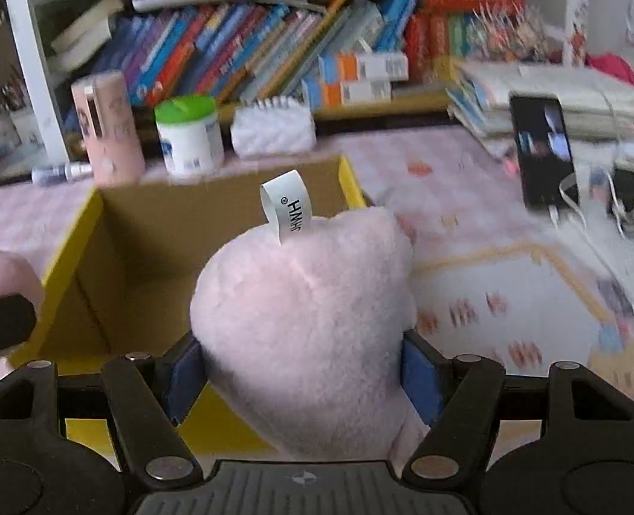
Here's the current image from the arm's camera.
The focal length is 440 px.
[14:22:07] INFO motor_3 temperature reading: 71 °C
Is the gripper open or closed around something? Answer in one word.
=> Closed
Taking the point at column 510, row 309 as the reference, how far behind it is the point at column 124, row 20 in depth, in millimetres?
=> 240
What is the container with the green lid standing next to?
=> It is standing next to a pink bottle-like container.
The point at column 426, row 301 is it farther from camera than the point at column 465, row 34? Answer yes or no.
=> no
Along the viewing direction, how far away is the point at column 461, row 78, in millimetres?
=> 674
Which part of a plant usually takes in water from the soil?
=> The roots
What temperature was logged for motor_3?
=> The logged temperature for motor_3 was 71 °C.
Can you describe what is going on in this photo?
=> A gripper is holding a pale pink plush item with a white tag above a table with a checked cloth. Behind the plush is an open cardboard box with yellow edges. Books, a green-lidded container, stacked papers and a phone are further back.
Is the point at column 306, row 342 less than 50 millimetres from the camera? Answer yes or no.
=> no
